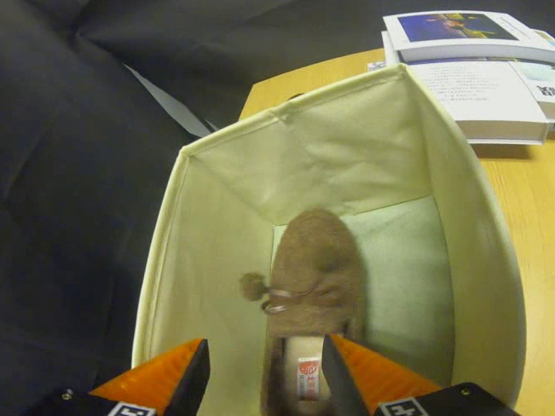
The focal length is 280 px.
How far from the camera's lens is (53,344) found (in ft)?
1.47

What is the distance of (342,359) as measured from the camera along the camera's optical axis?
0.10 meters

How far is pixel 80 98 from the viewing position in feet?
1.90

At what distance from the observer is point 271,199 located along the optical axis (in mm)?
278

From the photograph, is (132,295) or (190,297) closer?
(190,297)

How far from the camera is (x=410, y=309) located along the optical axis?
22.3cm

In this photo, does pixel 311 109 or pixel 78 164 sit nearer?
pixel 311 109

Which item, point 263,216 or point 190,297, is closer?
point 190,297

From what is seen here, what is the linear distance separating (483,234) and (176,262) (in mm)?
185

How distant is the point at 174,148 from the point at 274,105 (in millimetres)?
411

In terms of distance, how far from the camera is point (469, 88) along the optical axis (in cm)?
21.9

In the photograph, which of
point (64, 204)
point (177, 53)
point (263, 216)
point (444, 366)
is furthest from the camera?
point (177, 53)

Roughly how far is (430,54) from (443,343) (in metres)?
0.36

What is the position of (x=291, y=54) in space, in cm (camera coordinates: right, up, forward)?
(3.8, 43.7, 59.6)

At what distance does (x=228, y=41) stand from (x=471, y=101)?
60.5 centimetres

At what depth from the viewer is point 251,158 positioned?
23.0 centimetres

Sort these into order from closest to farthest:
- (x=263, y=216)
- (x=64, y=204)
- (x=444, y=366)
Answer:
(x=444, y=366) → (x=263, y=216) → (x=64, y=204)

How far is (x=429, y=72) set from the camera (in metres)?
0.26

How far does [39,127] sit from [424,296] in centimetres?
85.6

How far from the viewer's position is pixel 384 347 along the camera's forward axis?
21.8cm

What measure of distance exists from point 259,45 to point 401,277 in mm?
659

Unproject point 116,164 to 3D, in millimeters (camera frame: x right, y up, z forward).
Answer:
(-444, 151, 681)

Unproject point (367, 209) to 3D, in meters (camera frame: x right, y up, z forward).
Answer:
(0.097, 0.000, 0.292)
